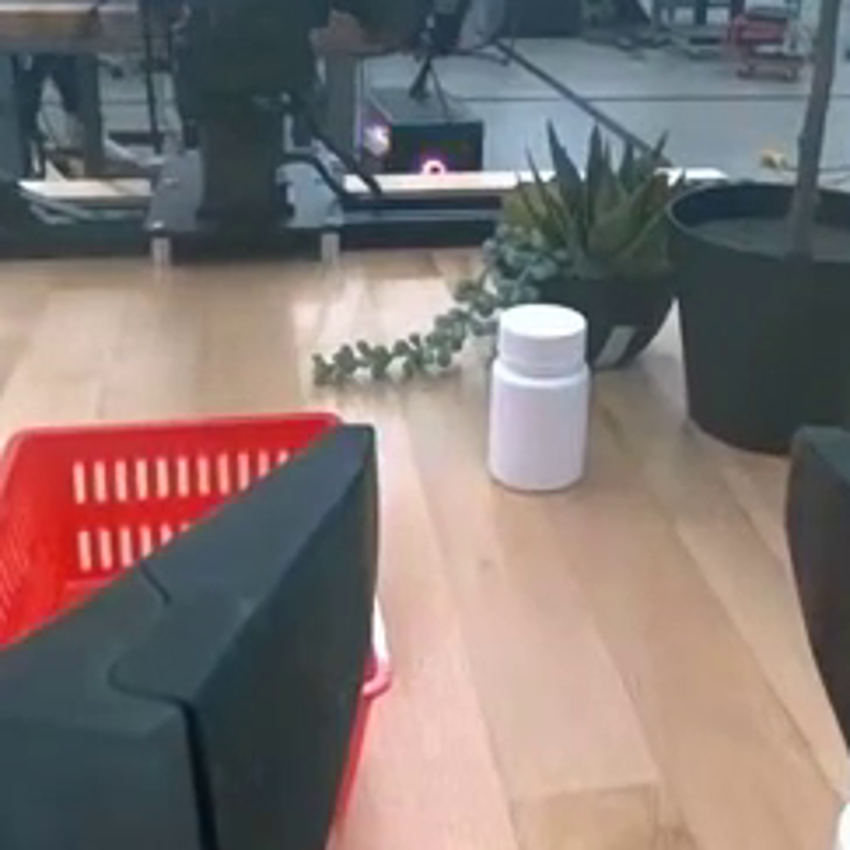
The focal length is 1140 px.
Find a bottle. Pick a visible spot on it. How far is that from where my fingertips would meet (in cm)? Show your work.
Where the fingertips would meet: pixel (584, 515), depth ≈ 10.9 cm
Bottle: pixel (540, 379), depth ≈ 45.8 cm
Forward = object depth − fingertip depth = 45.8 − 10.9 = 34.9 cm
Right of the fingertips ≈ 1.6 cm
Down from the fingertips ≈ 0.4 cm
Total distance = √(forward² + right² + down²) = √(34.9² + 1.6² + 0.4²) = 34.9 cm
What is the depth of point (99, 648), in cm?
6.6
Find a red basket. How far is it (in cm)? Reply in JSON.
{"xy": [106, 491], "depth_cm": 38.4}
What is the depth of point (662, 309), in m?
0.58
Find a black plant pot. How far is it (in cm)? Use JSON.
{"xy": [792, 323], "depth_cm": 48.4}
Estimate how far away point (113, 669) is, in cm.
6.3
